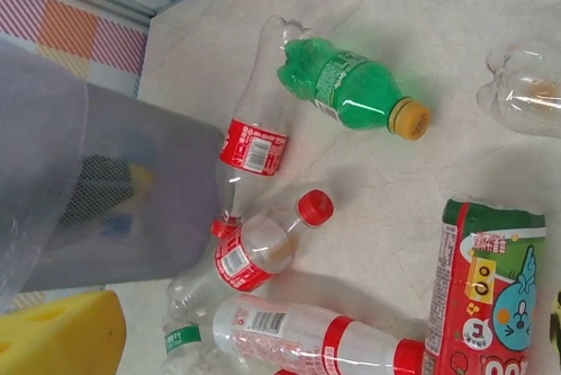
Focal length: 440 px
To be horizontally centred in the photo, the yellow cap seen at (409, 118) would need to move left.
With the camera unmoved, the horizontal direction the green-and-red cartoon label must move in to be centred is left.
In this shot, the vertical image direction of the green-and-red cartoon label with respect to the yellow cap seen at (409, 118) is down.
